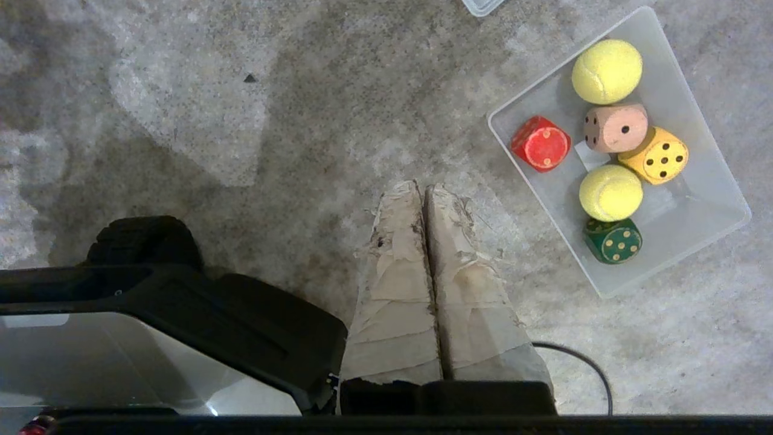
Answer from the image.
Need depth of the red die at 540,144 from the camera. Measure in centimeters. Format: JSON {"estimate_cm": 42}
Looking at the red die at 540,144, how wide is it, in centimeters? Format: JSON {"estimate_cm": 6}
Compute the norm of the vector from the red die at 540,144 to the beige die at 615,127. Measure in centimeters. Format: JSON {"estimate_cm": 8}
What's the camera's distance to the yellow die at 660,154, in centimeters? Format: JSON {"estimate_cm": 42}
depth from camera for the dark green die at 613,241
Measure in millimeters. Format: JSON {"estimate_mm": 459}
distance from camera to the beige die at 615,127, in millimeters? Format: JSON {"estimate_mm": 411}
